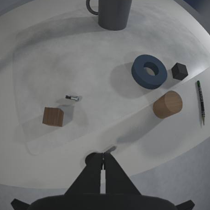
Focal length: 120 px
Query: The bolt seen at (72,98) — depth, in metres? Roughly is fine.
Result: 0.18
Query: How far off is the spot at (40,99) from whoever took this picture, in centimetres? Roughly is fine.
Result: 19
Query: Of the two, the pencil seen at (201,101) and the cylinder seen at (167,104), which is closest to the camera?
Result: cylinder
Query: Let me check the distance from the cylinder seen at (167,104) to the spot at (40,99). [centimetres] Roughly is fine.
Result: 21
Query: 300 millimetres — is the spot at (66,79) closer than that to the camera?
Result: yes
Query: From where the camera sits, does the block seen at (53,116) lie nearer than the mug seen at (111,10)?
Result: yes
